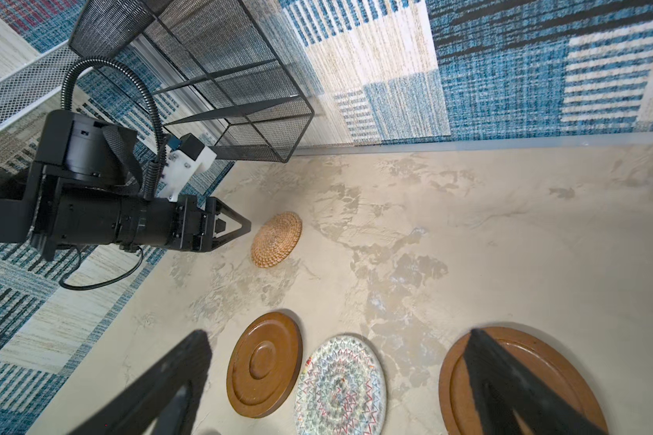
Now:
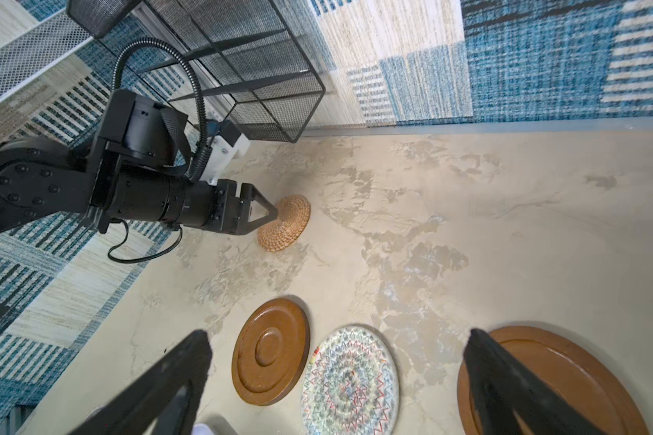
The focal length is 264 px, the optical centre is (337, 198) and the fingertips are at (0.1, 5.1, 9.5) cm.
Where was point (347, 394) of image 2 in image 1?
[338, 401]
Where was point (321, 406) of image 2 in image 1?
[314, 414]
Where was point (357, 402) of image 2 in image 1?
[347, 407]
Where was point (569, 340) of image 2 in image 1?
[536, 337]
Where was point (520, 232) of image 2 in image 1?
[493, 241]
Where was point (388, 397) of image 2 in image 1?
[376, 401]
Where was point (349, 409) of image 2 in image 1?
[340, 415]
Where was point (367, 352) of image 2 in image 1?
[356, 359]
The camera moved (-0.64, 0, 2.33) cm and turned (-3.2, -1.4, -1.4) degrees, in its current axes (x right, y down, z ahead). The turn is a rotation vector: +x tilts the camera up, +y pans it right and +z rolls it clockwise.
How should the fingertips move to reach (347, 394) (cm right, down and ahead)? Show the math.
In image 1: (338, 401)
Lens distortion: small, but non-square pixels can throw off triangulation
Depth ≈ 25.8 cm
Right of the camera ≈ 1.0 cm
Down from the camera ≈ 17.9 cm
Offset = (right, down, depth) − fingertips = (1.0, 17.9, 25.8) − (0.1, 5.1, 9.5) = (0.9, 12.8, 16.3) cm
Is that point where the fingertips would close? no
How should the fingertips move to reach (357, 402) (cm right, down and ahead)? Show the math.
In image 1: (347, 407)
Lens distortion: small
Corrected for the turn = (347, 407) rotated by (3.2, 1.4, 1.4) degrees = (348, 384)
Shift in y = 384 − 402 = -18 px
Pixels from centre = 384 − 198 = 186 px
Depth = (focal length × move down − pixels from centre × move ahead) / shift = (264 × 0 − 186 × 2.33) / (-18) = (0 − 433.38) / (-18) = -433.38 / (-18) = 24.1 cm
Right of the camera ≈ 1.8 cm
Down from the camera ≈ 17.4 cm
Offset = (right, down, depth) − fingertips = (1.8, 17.4, 24.1) − (0.1, 5.1, 9.5) = (1.7, 12.3, 14.6) cm
Is that point where the fingertips would close? no
